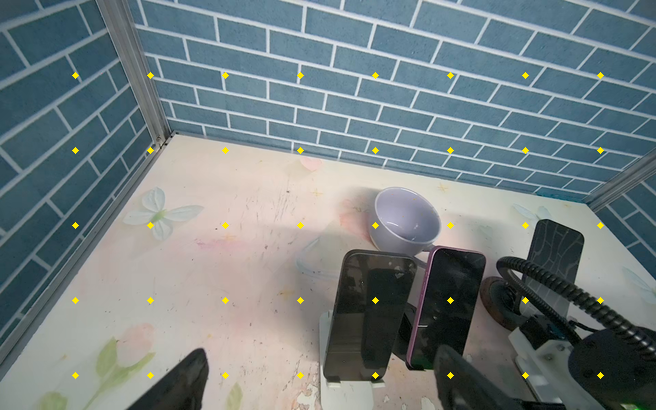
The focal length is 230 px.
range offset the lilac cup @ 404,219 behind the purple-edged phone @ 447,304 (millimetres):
169
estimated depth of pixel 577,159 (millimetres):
591
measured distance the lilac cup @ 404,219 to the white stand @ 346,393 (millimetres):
291
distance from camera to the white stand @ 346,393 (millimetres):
287
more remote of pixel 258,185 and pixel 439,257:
pixel 258,185
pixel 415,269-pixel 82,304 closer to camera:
pixel 415,269
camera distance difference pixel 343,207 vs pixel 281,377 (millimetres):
191
